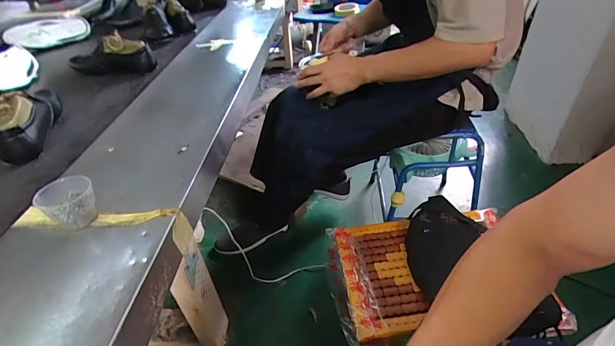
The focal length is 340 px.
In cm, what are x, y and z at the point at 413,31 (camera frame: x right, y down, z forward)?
(32.3, -43.2, 105.1)

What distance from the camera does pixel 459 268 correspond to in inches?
15.46

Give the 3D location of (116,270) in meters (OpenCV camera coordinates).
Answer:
(-0.221, 0.112, 0.397)

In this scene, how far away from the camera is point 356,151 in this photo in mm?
916

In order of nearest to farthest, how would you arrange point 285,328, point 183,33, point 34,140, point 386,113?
point 34,140 < point 386,113 < point 285,328 < point 183,33

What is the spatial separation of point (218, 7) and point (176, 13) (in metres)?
0.446

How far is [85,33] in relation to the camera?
122.9 cm

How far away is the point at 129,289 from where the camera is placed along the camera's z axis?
14.77 inches

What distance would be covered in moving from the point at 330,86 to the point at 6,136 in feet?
2.116

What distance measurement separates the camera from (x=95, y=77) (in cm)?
95.2

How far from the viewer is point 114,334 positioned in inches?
13.21

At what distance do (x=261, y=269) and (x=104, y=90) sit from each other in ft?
2.395

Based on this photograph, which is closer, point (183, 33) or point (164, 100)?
point (164, 100)

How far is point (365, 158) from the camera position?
94.2cm

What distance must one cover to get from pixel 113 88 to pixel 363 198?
0.896 meters

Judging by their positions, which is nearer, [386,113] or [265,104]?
[386,113]

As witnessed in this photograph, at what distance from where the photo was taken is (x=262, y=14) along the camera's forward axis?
1.261m

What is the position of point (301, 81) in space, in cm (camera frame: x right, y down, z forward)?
(-1.6, -22.5, 84.6)

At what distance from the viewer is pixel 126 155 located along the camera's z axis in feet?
2.093

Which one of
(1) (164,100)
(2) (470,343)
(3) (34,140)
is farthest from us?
(1) (164,100)

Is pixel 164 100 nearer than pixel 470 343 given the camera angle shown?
No

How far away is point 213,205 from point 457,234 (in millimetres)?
1032

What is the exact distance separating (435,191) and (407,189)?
4.95 inches
